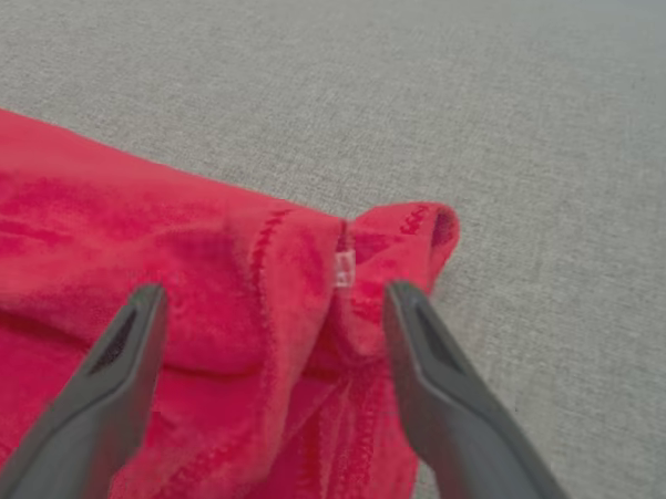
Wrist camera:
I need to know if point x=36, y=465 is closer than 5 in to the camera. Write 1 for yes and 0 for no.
1

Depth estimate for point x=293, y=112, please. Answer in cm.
21.9 cm.

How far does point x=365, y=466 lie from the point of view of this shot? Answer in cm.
12.2 cm.

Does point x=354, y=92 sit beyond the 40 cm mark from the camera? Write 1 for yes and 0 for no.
0

